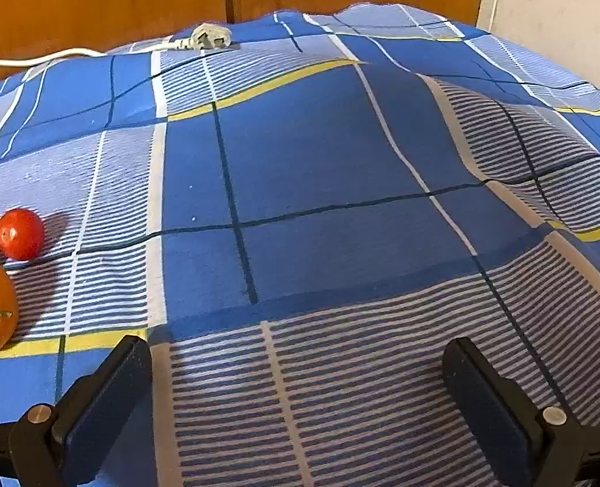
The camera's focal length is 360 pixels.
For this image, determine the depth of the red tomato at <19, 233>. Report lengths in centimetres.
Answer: 12.6 cm
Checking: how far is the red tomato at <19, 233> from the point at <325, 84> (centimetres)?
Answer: 19.1 cm
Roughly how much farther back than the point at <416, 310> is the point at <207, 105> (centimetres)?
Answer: 9.5 cm
